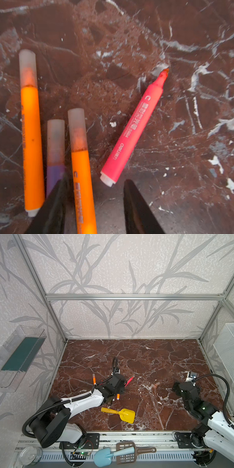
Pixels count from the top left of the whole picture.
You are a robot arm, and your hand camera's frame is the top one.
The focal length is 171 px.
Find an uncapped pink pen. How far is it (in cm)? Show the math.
Position in the image: (132, 128)
Edge pixels: (104, 184), (166, 67)
Apparent size = √((166 − 104)² + (184 − 67)²) = 132 px
Physical size ≈ 12.8 cm
Distance = focal length × physical size ÷ apparent size = 171 × 12.8 ÷ 132 = 16.6 cm
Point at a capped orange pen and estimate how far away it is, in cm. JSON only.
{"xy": [81, 178], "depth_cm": 14.2}
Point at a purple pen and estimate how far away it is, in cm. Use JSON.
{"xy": [55, 152], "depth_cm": 14.5}
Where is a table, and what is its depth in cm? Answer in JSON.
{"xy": [116, 7], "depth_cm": 20.6}
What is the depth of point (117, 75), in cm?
18.3
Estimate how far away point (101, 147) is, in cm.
16.2
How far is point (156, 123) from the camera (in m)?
0.174
